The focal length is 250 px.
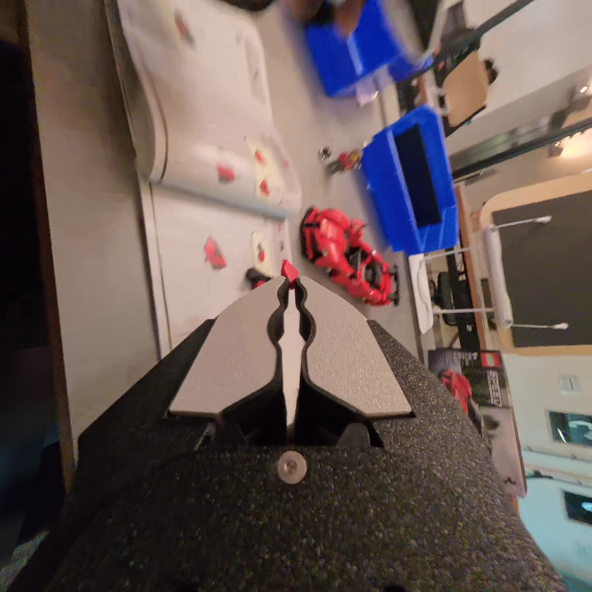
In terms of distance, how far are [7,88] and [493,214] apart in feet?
2.236

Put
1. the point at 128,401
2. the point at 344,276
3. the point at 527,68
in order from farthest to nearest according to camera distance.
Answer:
the point at 527,68, the point at 344,276, the point at 128,401

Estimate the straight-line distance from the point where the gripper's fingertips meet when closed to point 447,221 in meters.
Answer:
0.521

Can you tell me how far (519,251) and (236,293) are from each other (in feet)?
1.947

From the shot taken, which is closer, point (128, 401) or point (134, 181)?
point (128, 401)

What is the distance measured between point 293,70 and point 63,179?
0.296 m

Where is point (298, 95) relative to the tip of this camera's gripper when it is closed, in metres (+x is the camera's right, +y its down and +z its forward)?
(0.005, -0.228, 0.149)

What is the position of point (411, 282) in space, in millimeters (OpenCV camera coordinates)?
(269, -30, 578)

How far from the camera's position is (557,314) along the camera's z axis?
1.574 ft

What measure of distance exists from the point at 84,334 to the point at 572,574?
6408 millimetres

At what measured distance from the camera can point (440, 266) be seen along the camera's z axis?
4.163m

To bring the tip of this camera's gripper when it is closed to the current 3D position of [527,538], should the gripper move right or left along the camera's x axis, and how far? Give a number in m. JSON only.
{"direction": "right", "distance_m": 0.043}

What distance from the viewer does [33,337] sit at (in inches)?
4.27

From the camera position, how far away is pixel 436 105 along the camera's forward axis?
1701mm

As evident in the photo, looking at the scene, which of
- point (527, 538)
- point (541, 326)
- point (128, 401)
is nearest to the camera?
point (527, 538)

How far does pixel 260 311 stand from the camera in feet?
0.323

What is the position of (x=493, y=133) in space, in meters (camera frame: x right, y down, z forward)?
(3.313, -2.738, 4.173)

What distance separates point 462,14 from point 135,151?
3.995 metres

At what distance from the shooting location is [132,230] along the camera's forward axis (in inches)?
5.30

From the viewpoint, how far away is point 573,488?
11.176 feet

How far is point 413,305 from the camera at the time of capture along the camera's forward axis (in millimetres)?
563

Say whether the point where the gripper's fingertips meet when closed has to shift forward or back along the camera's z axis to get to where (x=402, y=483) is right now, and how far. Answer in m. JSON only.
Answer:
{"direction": "back", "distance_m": 0.096}

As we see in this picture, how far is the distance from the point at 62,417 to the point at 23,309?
4.9 cm

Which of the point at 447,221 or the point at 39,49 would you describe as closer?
the point at 39,49

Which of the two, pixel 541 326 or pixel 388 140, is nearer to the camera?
pixel 388 140

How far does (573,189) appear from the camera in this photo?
1.541 ft

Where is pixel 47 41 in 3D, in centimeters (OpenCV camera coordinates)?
(-11.8, -12.1, 11.8)
